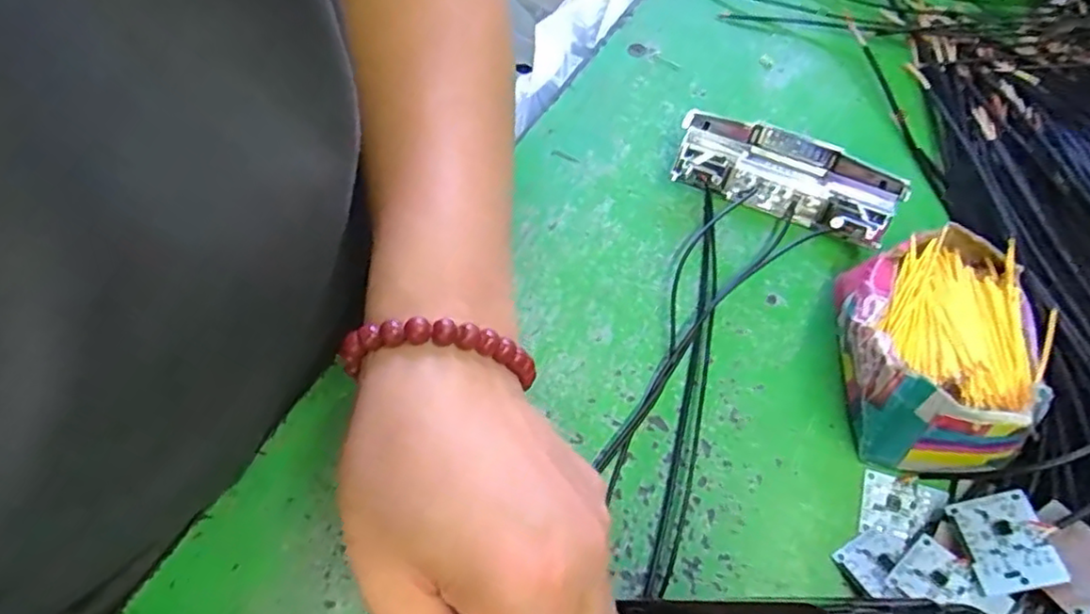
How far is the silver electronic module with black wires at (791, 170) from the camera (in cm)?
29.9
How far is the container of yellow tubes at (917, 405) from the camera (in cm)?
25.2
